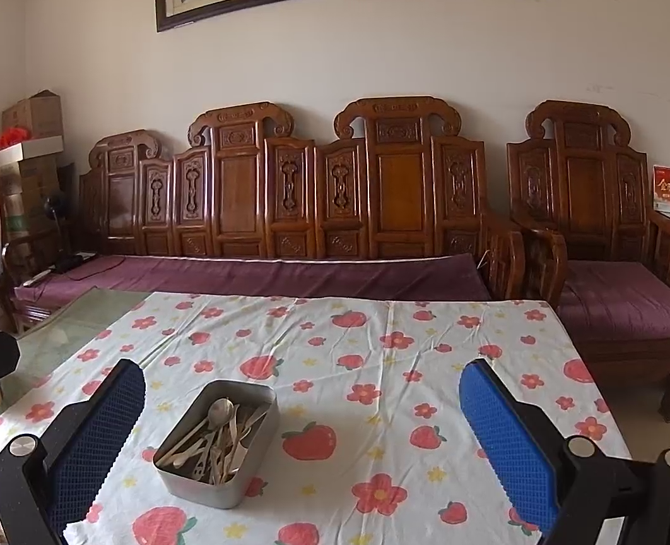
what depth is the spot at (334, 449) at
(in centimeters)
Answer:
52.0
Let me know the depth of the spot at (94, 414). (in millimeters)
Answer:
82
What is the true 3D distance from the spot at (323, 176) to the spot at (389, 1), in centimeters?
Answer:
82.6
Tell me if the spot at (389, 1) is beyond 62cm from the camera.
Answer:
Yes.
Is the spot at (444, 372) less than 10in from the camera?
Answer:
No.
